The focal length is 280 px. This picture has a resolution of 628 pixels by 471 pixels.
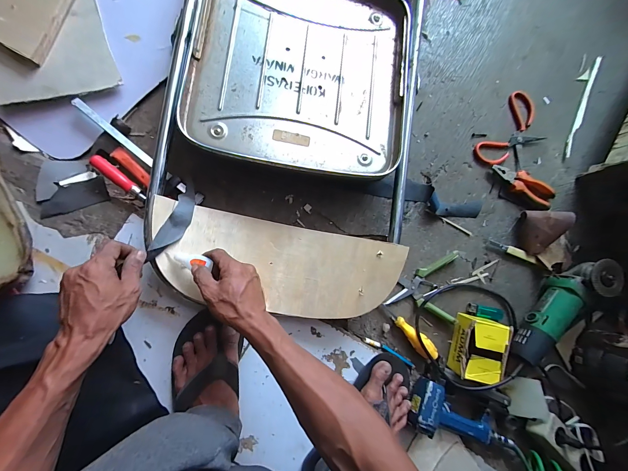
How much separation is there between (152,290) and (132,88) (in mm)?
358

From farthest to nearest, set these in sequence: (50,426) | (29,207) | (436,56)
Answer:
(436,56)
(29,207)
(50,426)

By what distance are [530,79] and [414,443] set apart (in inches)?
31.83

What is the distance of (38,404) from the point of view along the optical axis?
0.899 ft

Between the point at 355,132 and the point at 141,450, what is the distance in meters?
0.511

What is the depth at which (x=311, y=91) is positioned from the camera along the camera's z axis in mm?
487

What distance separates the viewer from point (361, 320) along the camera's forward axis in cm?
55.0

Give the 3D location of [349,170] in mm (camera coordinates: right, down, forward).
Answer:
(63, -114, 482)

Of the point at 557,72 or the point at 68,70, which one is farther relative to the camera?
the point at 557,72

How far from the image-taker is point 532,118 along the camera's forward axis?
23.43 inches

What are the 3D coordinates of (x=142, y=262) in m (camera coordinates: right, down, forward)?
(-0.242, 0.037, 0.388)

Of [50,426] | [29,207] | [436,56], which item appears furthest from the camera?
[436,56]

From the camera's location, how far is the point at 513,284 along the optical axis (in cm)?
59.0

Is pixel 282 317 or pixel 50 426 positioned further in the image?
pixel 282 317

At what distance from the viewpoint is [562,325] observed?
52.8 cm

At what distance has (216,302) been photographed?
1.196 feet

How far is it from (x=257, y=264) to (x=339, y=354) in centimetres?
23.7

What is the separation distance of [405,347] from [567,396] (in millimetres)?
458

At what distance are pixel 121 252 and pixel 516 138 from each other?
760mm

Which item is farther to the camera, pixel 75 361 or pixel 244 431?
pixel 244 431

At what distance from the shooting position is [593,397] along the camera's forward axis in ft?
1.935

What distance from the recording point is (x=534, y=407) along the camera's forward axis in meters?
0.566

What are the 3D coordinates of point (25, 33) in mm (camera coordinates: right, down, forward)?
(-464, -324, 443)
